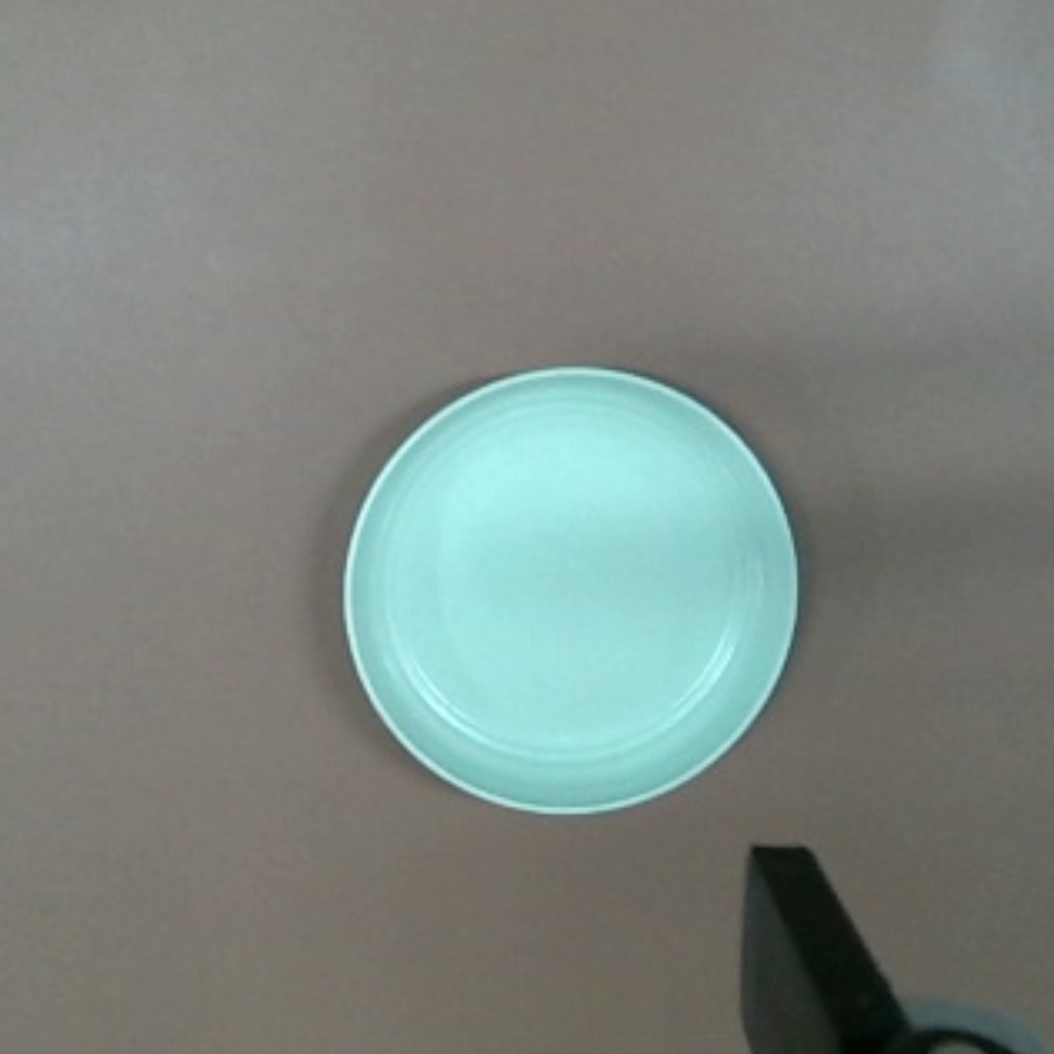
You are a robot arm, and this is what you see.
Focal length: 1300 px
1. How far from the camera would you say the mint green plate @ <575, 575> is?
It's roughly 586 mm from the lens.
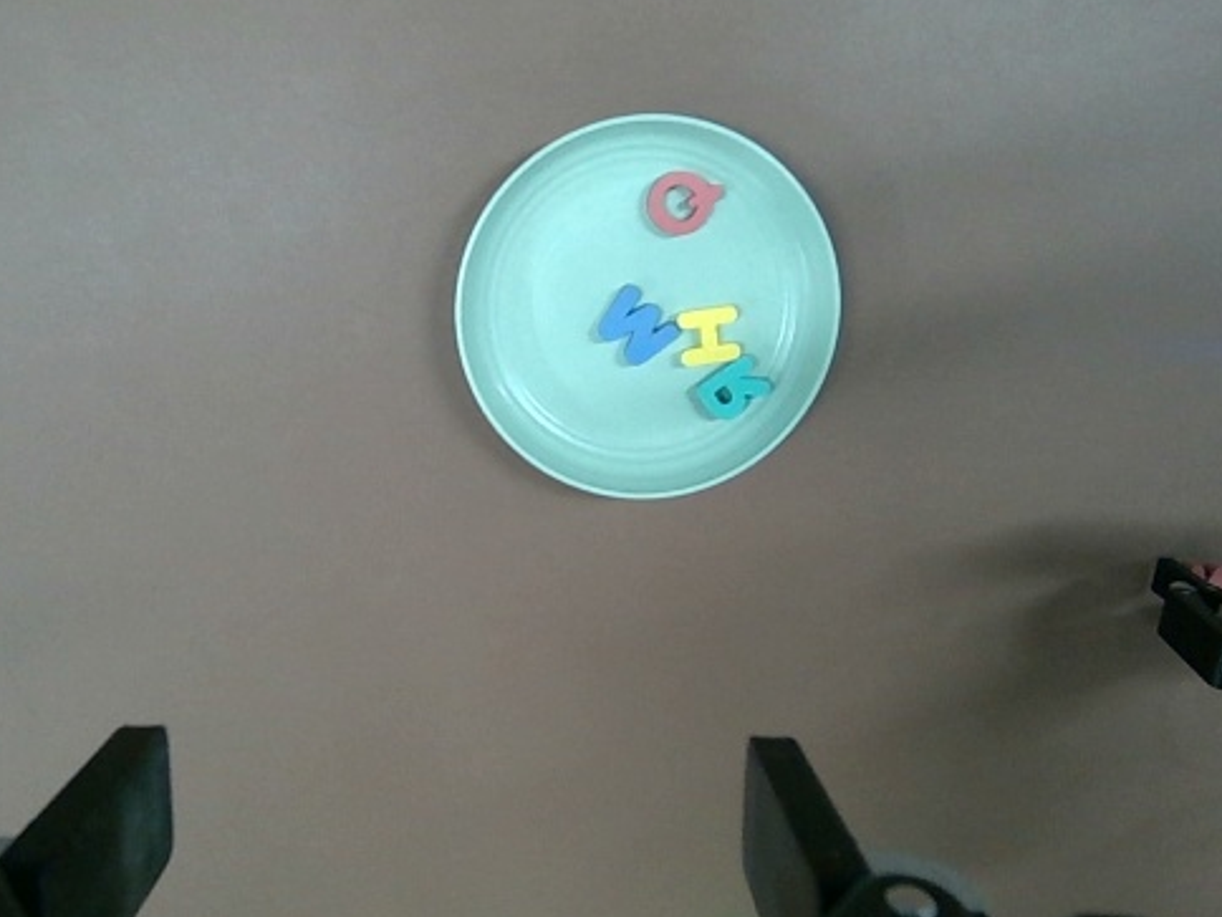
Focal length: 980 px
2. How far from the camera would you say the mint green plate @ <566, 233> is?
It's roughly 517 mm from the lens.
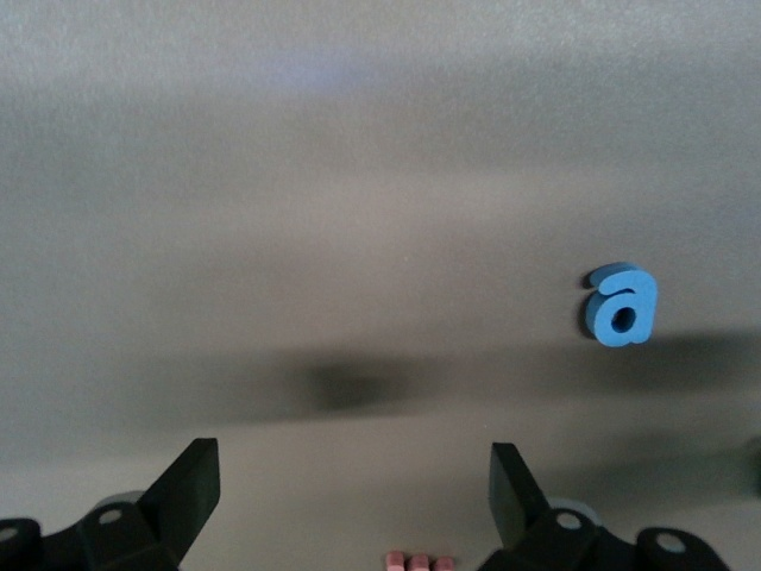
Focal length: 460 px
3. How far from the camera would you say the small teal letter @ <622, 303> is?
It's roughly 175 mm from the lens.
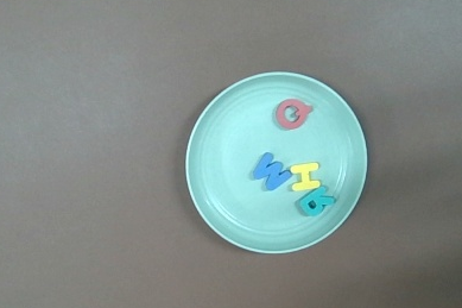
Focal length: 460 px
4. How far from the camera would you say the mint green plate @ <235, 130> is?
It's roughly 517 mm from the lens.
